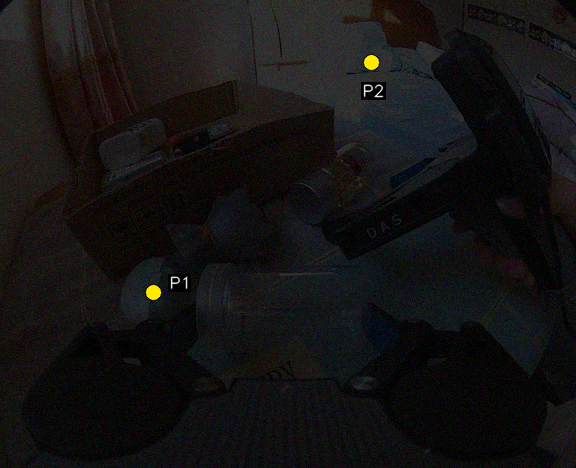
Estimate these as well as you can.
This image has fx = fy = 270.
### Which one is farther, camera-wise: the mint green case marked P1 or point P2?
point P2

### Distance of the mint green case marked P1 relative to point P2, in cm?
159.5 centimeters

